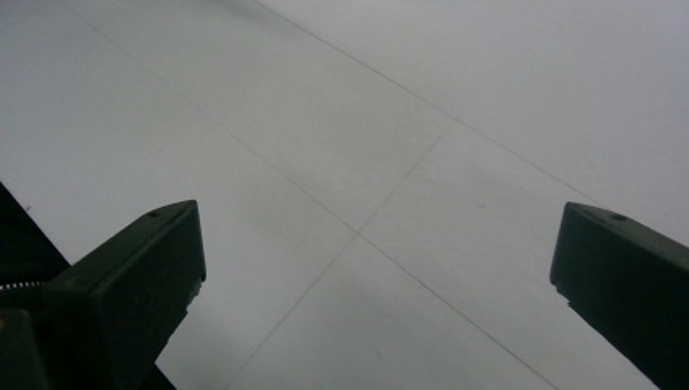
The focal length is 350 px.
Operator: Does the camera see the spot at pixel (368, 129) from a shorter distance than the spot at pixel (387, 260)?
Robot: no
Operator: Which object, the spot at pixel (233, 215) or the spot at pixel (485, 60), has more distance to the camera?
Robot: the spot at pixel (485, 60)
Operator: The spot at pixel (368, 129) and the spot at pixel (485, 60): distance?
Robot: about 9.2 cm
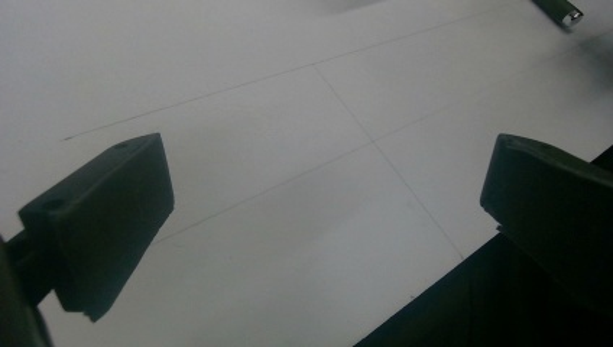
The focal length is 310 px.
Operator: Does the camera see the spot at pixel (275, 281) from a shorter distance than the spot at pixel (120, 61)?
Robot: yes
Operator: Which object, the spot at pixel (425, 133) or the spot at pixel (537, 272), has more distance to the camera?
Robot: the spot at pixel (425, 133)
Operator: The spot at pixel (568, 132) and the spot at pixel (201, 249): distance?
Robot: about 35.0 cm
